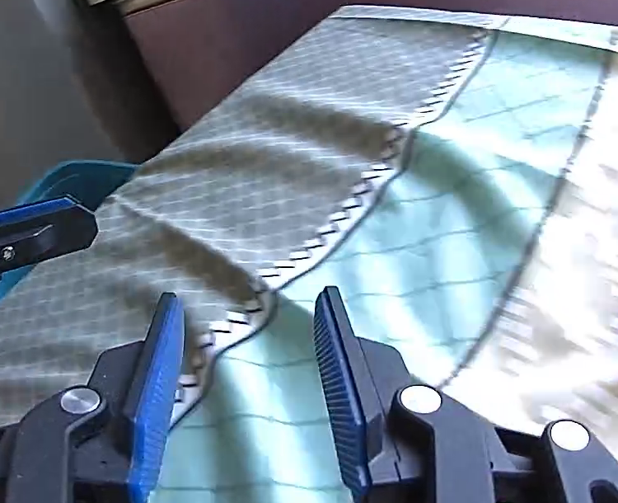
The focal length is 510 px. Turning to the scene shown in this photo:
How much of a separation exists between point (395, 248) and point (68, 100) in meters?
0.595

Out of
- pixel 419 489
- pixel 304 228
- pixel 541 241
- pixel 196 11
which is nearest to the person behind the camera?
pixel 419 489

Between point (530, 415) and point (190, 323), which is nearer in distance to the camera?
point (530, 415)

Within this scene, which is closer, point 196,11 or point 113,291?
point 113,291

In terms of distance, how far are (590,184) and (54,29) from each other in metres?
0.632

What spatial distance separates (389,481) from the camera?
0.232 ft

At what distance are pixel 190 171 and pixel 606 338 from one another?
25.9 centimetres

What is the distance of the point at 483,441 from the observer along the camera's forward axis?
0.072 metres

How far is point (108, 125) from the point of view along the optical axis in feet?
2.204

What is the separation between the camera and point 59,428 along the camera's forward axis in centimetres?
6.9

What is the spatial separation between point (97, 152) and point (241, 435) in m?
0.636

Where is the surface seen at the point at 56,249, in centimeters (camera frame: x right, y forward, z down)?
(-10.0, 18.4, 0.1)

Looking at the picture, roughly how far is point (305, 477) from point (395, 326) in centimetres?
6.9

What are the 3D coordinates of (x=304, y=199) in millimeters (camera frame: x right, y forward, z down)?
(-2, 273, -28)

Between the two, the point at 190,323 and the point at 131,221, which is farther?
the point at 131,221

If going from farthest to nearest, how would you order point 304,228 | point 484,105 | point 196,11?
point 196,11 > point 484,105 > point 304,228

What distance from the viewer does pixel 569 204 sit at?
215mm

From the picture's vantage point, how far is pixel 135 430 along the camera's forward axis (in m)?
0.075

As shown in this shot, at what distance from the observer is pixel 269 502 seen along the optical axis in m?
0.165

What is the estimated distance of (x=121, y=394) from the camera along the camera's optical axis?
8.3cm

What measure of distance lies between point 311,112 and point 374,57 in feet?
0.259

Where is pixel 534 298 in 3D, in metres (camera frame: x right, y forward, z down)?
(0.093, 0.193, 0.021)

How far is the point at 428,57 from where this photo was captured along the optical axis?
1.081 feet
